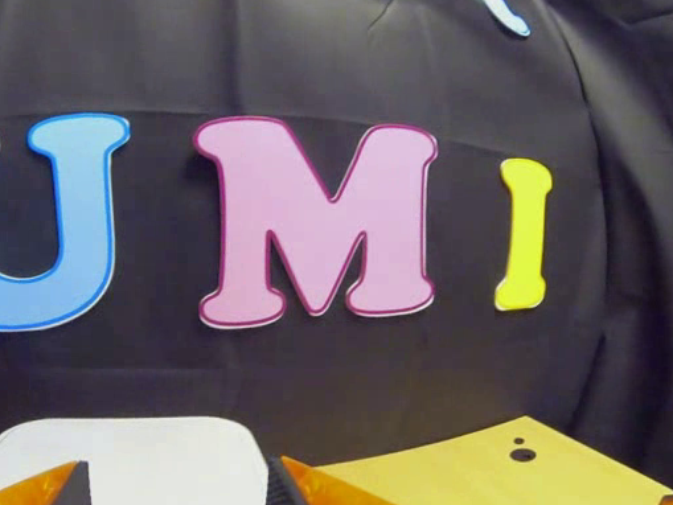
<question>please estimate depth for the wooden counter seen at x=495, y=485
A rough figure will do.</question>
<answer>Maybe 59 cm.</answer>
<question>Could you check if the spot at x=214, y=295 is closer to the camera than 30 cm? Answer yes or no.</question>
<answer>No.</answer>
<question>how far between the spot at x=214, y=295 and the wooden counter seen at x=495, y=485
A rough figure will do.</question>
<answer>It's about 60 cm.</answer>
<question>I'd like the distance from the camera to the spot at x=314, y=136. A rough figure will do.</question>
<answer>58 cm or so.</answer>
